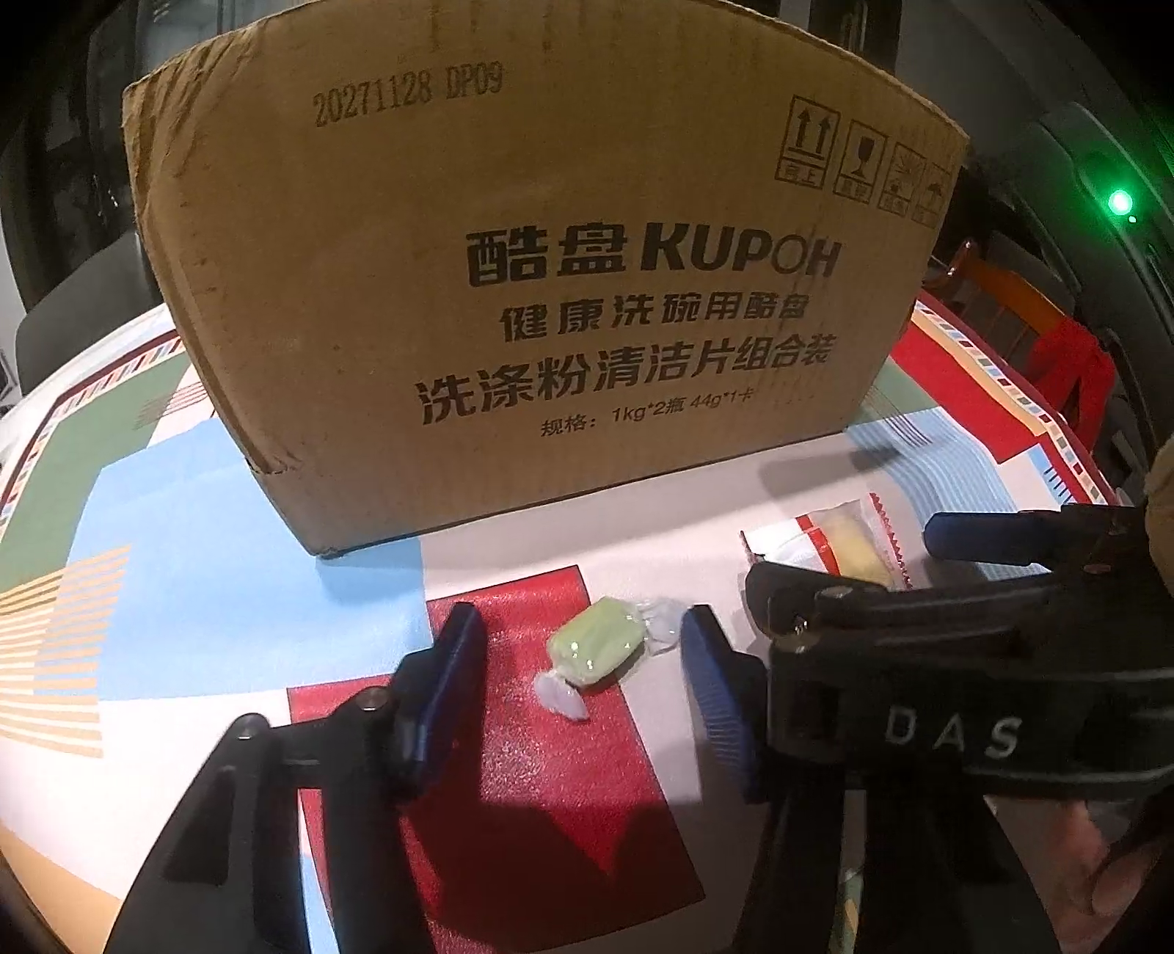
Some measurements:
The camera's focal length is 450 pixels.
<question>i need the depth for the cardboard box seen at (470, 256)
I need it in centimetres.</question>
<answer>roughly 7.6 centimetres</answer>
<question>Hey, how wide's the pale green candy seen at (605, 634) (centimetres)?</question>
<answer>roughly 1.7 centimetres</answer>
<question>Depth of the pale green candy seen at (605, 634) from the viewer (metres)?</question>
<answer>roughly 0.112 metres</answer>
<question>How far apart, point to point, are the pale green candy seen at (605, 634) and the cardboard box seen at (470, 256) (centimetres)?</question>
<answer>roughly 9.3 centimetres</answer>
